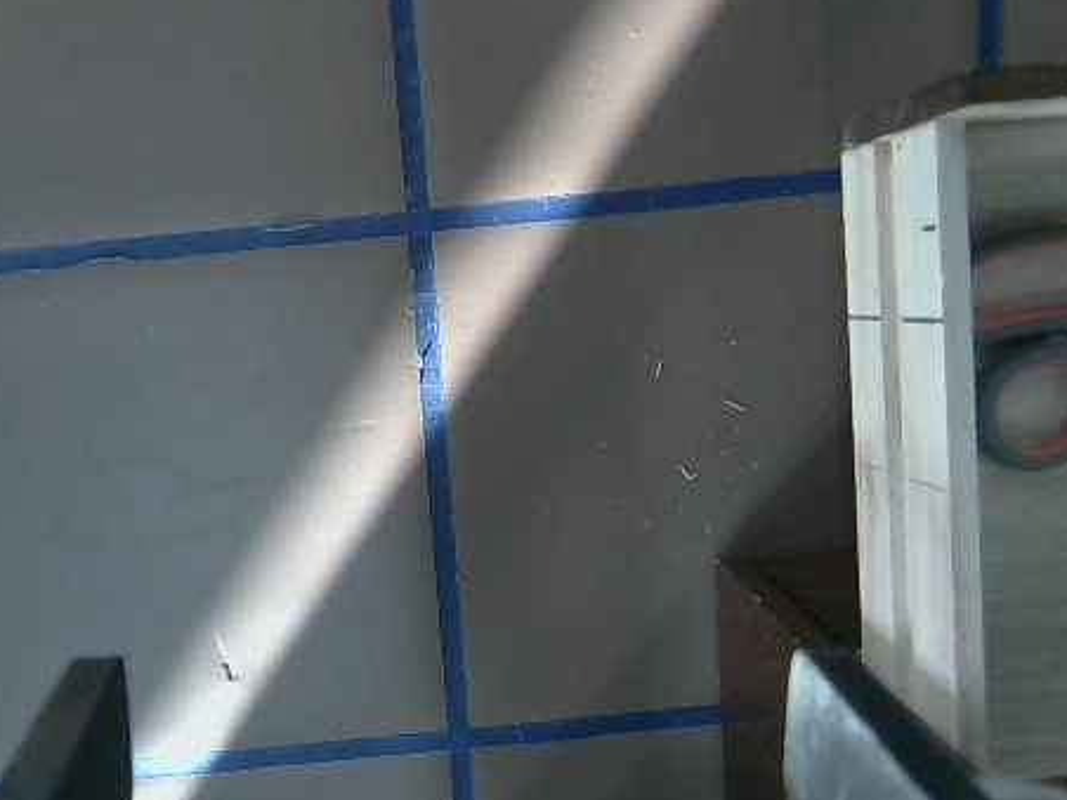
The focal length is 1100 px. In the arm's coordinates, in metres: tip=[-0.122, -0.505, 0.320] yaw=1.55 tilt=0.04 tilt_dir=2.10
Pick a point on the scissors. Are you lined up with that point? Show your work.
Scissors: at (1056, 331)
Going straight down, the gripper lands at: (400, 353)
Offset right in the image ≈ 0.205 m
Offset up in the image ≈ 0.021 m
Image right, in the arm's axes = (cos(yaw), sin(yaw)) = (cos(1.55), sin(1.55)) = (0.021, 1.000)
Image up, in the arm's axes = (-sin(yaw), cos(yaw)) = (-1.000, 0.021)
Move = offset right * image right + offset up * image up = 0.205 * (0.021, 1.000) + 0.021 * (-1.000, 0.021) = (-0.017, 0.205) m
New position = tip + move = (-0.122, -0.505) + (-0.017, 0.205) = (-0.139, -0.300) m
Length of the move = sqrt((-0.017)^2 + 0.205^2) = 0.206 m
Lined up (within 0.02 m)? 0.206 >= 0.02, so no
